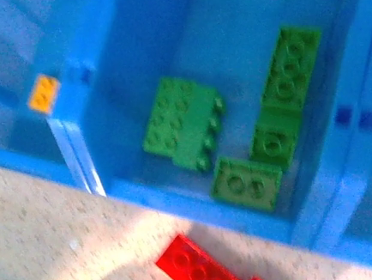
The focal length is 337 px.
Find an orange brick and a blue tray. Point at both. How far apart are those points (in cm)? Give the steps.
Orange brick: pixel (45, 92), depth ~ 31.4 cm
Blue tray: pixel (76, 141), depth ~ 20.3 cm
Offset in the image plane ~ 8.7 cm
Depth offset = 31.4 - 20.3 = 11.1 cm
Distance = sqrt(offset in the image plane**2 + depth offset**2) = sqrt(8.7**2 + 11.1**2) = 14.1 cm
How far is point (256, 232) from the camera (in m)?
0.213
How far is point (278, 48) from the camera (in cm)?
26.0
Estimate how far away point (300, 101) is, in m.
0.246
